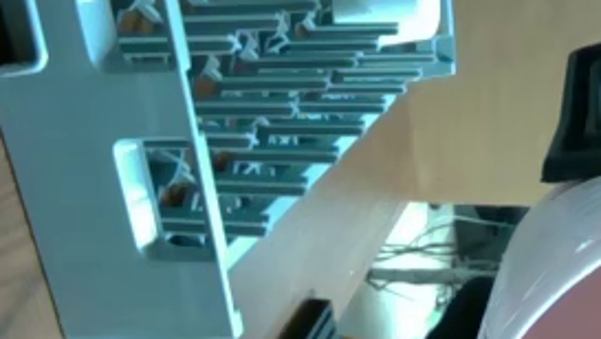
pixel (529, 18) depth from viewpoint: 83.2 cm
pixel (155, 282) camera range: 37.9 cm
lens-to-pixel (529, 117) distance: 88.5 cm
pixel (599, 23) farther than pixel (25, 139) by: 42.7 cm
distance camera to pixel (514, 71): 86.7 cm
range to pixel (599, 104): 15.2 cm
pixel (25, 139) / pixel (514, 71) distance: 64.4 cm
